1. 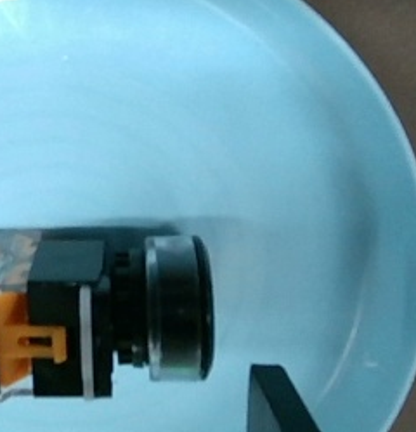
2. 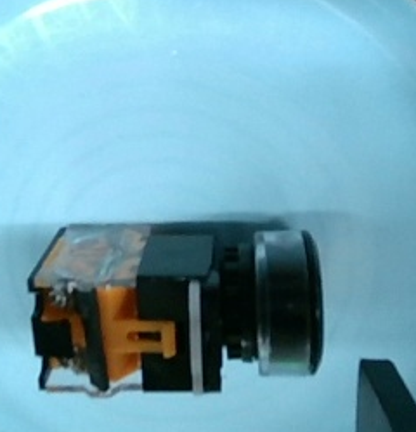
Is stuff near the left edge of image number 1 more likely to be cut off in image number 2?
No
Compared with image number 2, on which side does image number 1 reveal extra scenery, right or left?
Right
